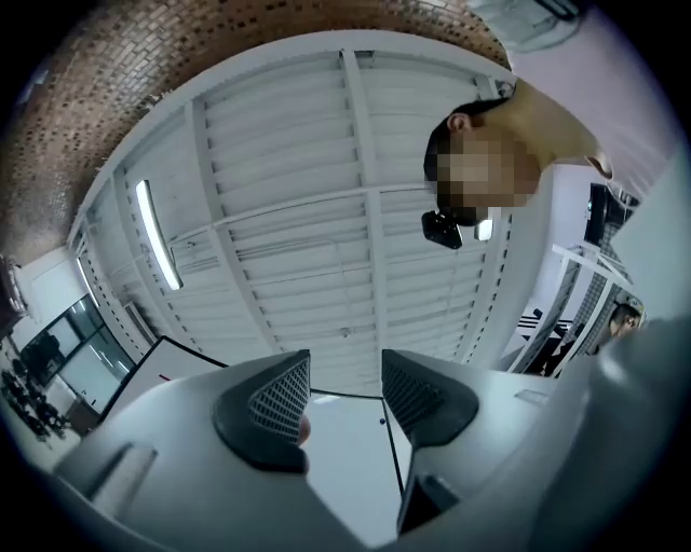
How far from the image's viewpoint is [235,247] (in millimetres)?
1597

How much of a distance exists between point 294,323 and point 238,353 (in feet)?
4.47

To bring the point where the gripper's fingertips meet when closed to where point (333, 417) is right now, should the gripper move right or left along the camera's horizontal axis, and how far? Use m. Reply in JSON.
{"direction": "left", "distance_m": 0.061}

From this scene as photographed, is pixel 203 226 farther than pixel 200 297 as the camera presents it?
No

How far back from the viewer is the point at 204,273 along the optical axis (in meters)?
1.70

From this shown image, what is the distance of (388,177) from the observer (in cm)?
139.5

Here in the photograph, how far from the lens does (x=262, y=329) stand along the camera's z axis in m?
1.93

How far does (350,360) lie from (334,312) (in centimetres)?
108.6

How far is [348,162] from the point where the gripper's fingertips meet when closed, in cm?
163.8

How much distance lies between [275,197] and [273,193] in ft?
0.15

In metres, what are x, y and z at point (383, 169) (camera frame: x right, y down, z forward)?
(0.367, -0.985, 1.361)

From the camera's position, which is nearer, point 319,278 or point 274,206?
point 274,206

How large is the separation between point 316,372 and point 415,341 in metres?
1.77

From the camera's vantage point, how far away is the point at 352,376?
2726 mm

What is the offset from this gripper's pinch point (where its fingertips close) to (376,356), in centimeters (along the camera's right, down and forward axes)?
(51.0, 131.0, 238.2)

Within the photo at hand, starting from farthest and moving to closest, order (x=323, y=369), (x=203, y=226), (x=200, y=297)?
(x=323, y=369) > (x=200, y=297) > (x=203, y=226)

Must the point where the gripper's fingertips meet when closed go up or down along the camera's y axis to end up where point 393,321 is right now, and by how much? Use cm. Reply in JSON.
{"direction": "down", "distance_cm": 61.6}

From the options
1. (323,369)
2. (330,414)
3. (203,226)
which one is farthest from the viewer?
(323,369)

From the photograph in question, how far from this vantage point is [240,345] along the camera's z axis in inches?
89.39

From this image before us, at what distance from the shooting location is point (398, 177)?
1.40 m

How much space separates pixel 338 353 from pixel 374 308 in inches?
39.21

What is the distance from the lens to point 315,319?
2085 millimetres

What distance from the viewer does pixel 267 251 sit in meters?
1.65

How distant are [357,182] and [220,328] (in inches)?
108.74

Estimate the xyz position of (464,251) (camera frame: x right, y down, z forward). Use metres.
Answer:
(1.499, -0.278, 1.760)

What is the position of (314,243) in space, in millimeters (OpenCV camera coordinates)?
(-309, -318, 1638)

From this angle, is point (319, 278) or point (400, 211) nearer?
point (400, 211)
